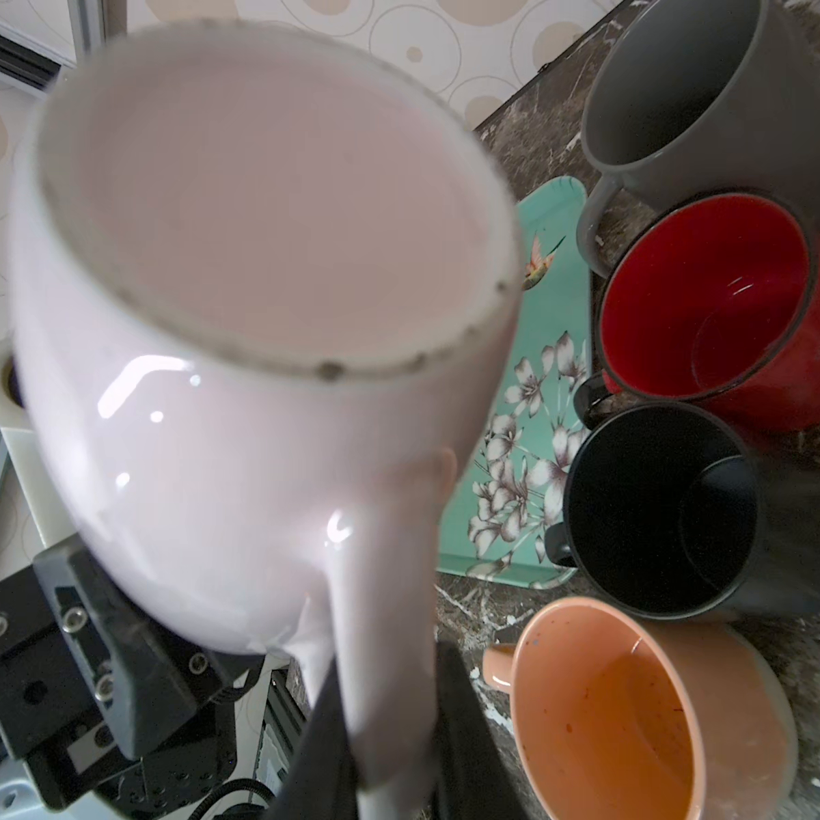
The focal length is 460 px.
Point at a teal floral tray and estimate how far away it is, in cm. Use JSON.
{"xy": [505, 505], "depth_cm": 37.5}
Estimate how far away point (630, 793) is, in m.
0.213
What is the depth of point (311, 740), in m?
0.065
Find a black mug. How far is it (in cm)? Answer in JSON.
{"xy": [710, 525], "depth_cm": 24.4}
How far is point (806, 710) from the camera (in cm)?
20.1
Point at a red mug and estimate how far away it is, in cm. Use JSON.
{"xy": [737, 322], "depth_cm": 25.1}
